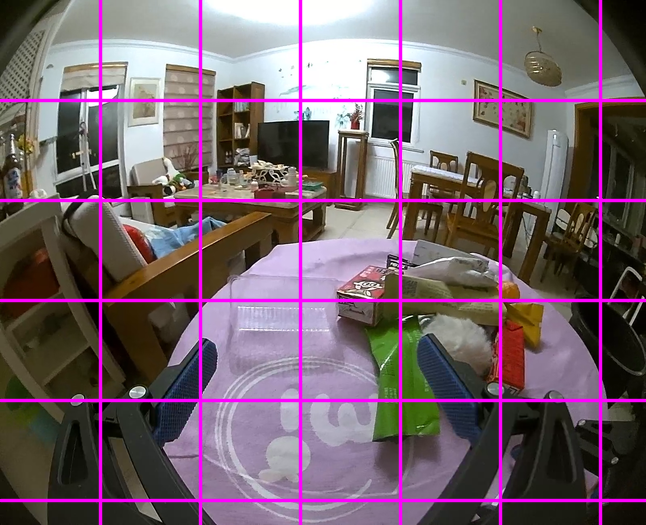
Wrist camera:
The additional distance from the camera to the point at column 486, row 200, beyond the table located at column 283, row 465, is 1.249 m.
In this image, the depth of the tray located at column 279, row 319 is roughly 0.253 m.
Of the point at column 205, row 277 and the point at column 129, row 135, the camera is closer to the point at column 205, row 277.
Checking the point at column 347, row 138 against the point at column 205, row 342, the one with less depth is the point at column 205, row 342.
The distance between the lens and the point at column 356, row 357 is 0.218 m.
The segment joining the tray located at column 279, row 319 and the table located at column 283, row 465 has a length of 0.149 m.
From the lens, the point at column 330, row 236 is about 2.493 m away.
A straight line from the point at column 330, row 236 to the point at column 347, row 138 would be 1.715 m long.
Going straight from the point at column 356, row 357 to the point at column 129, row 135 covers 3.815 m.
